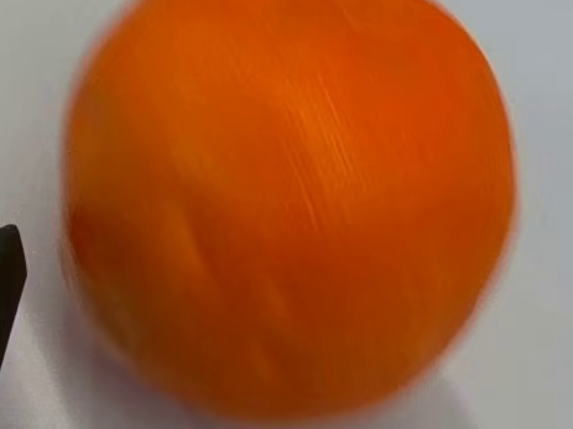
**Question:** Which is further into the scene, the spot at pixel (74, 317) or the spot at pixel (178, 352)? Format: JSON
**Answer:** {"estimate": "spot at pixel (74, 317)"}

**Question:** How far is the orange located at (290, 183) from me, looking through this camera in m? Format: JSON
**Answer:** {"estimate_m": 0.110}

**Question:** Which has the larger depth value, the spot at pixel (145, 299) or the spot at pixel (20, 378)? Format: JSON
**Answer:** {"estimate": "spot at pixel (20, 378)"}

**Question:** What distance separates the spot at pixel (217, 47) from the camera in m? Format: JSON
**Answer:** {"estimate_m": 0.118}

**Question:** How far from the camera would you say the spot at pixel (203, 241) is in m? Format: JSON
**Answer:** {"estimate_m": 0.112}

